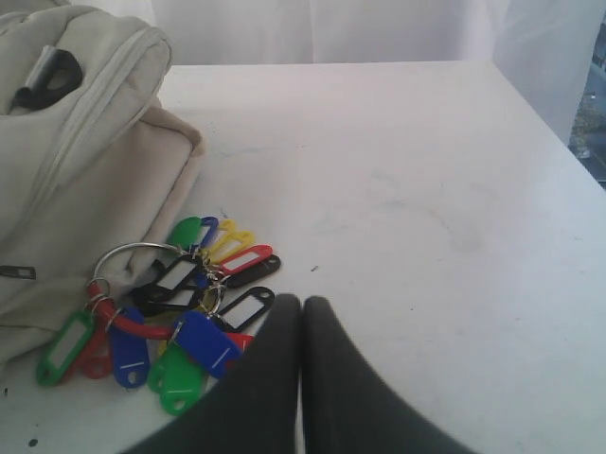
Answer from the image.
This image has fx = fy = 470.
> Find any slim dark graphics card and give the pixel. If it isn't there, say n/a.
n/a
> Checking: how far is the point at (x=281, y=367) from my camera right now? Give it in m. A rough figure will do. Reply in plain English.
The point at (x=281, y=367) has a depth from the camera of 0.08 meters.
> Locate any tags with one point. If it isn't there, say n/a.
(x=207, y=344)
